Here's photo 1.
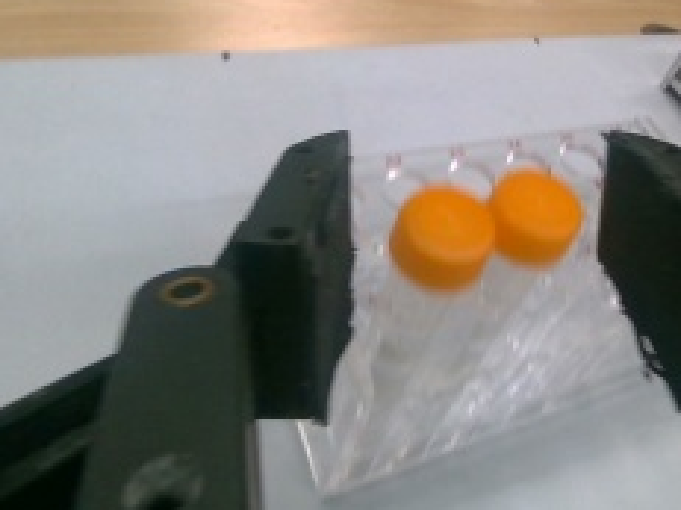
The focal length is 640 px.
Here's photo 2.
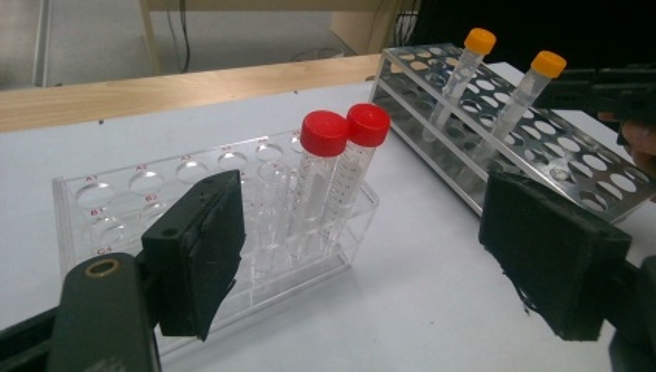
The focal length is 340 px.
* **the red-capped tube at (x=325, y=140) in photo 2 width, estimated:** 2.0 cm
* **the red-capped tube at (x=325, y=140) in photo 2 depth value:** 14.2 cm
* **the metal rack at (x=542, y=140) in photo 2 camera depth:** 27.1 cm
